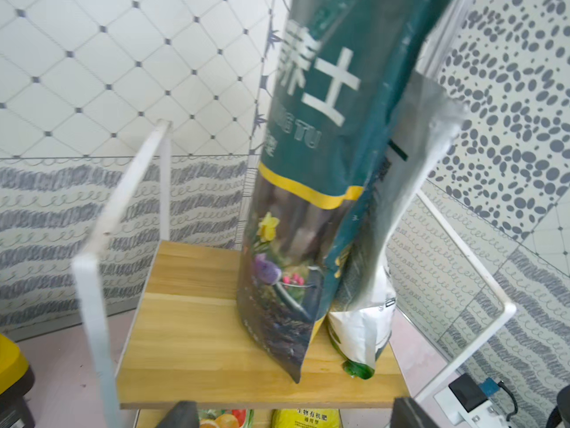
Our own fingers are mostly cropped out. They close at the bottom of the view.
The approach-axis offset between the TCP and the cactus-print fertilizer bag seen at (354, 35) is 11 centimeters.
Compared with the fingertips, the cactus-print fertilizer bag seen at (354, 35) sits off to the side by 3 centimeters to the right.
